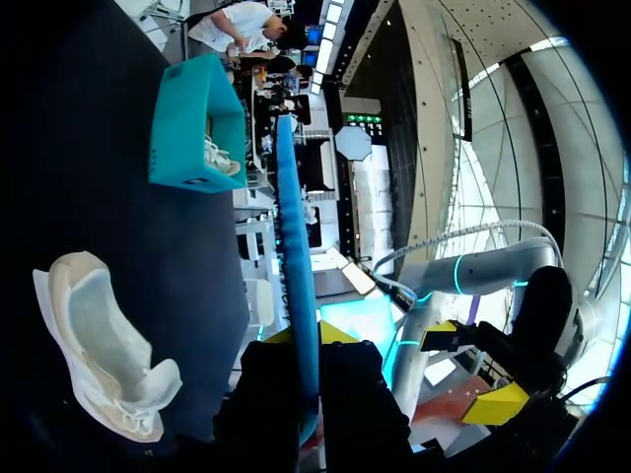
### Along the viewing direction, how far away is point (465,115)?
Roughly 3.54 metres from the viewpoint.

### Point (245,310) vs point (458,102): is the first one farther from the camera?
no

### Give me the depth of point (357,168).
Approximately 6.69 metres.

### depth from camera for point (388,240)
Roughly 7.14 metres from the viewpoint.

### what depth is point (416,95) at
I'd estimate 4.28 metres.

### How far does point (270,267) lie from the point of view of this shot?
Estimated at 2.20 metres.

